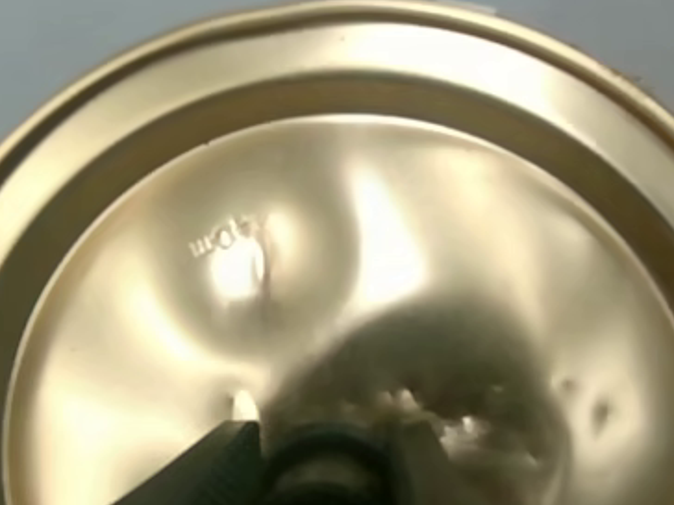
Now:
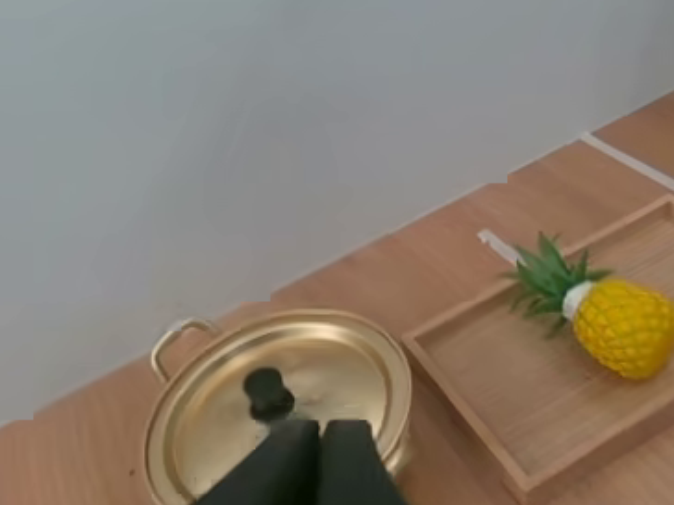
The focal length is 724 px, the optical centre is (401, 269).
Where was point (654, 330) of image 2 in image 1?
out of view
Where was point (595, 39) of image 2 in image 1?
out of view
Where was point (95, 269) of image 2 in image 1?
hidden
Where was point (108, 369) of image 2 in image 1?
hidden
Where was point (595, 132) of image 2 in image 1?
out of view
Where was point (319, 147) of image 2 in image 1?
hidden
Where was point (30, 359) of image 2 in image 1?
hidden
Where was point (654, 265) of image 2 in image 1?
out of view
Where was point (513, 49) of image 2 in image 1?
out of view
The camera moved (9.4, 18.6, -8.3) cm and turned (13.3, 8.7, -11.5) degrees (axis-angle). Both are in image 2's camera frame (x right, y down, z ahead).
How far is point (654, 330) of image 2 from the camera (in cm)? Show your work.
In image 1: out of view, so can't triangulate
Depth ~ 44.0 cm
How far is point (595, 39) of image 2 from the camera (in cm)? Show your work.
In image 1: out of view, so can't triangulate
Depth ~ 67.4 cm
